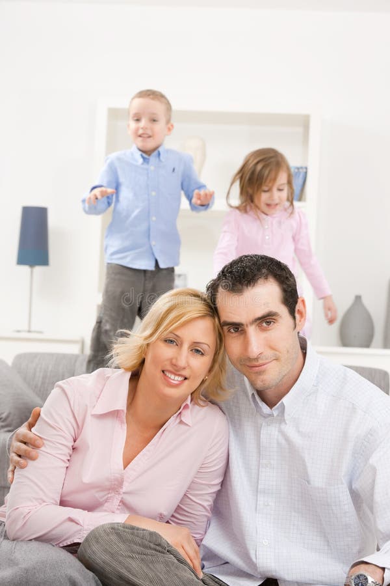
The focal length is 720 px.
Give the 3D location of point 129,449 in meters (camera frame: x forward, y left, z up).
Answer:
(1.75, 0.16, -0.38)

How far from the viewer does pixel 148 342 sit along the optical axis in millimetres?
1779

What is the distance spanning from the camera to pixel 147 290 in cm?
323

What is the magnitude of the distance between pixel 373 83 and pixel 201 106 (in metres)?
1.11

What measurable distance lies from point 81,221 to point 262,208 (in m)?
1.64

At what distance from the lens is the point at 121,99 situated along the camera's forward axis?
13.6 feet

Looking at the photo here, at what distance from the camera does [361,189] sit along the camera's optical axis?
4398 mm

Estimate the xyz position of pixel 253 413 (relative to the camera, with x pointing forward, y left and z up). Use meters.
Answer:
(1.79, -0.14, -0.30)

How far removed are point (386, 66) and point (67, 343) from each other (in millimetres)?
2555

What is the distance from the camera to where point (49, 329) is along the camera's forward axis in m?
4.45

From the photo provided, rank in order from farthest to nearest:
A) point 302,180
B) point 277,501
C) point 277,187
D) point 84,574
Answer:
point 302,180, point 277,187, point 277,501, point 84,574

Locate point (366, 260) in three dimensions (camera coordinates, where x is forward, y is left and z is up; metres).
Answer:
(4.40, -1.05, 0.20)

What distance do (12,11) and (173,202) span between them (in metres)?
2.02

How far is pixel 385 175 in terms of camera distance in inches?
173

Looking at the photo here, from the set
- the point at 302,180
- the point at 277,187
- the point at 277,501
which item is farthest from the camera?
the point at 302,180

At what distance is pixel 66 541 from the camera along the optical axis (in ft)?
5.25

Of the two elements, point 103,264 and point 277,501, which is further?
point 103,264

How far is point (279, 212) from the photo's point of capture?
3326 mm

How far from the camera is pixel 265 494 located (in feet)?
5.60

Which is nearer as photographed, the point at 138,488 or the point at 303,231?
the point at 138,488

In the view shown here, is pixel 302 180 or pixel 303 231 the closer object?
pixel 303 231

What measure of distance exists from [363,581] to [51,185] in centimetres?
351

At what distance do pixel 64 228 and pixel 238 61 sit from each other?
148 centimetres
